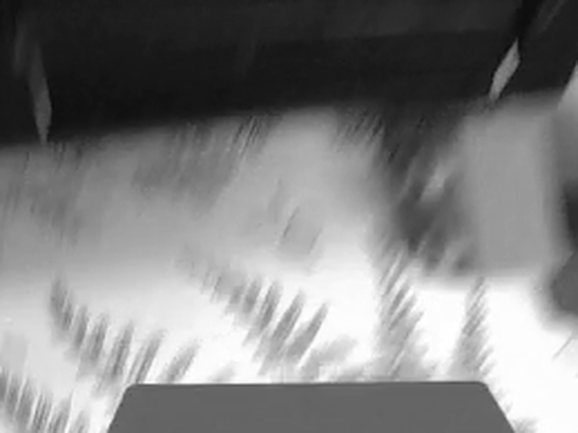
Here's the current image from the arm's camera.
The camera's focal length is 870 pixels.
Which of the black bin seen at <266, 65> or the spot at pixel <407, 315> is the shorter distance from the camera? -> the black bin seen at <266, 65>
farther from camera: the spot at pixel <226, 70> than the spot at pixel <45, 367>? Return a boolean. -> false
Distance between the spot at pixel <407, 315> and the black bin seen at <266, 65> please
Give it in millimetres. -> 73 millimeters
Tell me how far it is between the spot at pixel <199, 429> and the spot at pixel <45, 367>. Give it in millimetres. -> 122 millimeters
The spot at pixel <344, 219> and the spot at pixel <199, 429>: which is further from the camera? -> the spot at pixel <344, 219>
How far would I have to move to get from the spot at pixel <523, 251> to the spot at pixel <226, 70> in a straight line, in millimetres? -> 69 millimeters
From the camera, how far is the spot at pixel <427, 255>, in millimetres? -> 189 millimeters
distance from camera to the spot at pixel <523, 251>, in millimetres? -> 175 millimeters
